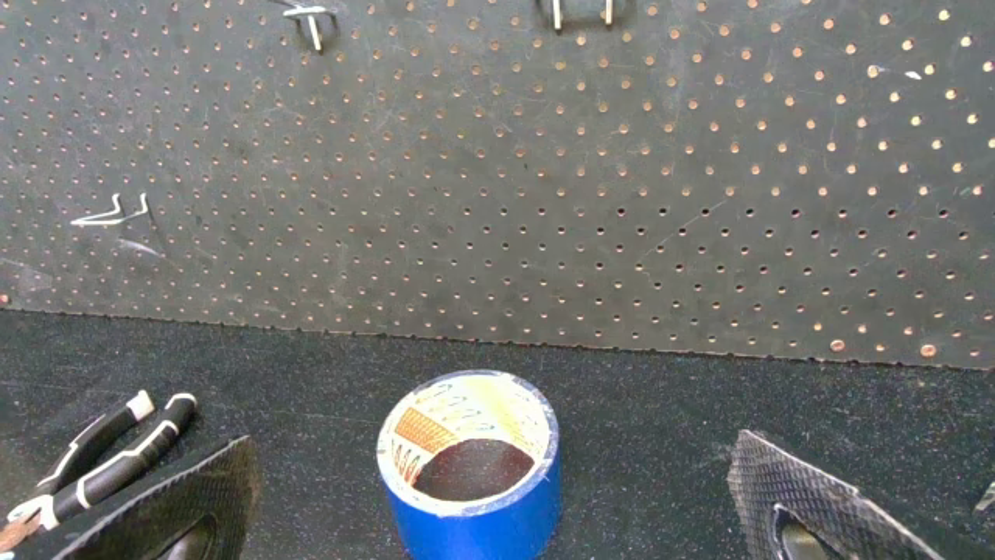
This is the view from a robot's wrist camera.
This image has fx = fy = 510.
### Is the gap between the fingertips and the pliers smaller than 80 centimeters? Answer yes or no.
yes

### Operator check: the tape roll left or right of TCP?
left

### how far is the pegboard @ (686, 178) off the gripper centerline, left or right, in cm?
11.3 centimeters right

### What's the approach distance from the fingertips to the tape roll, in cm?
roughly 15.4 centimeters

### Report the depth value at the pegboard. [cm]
roughly 31.4 centimeters

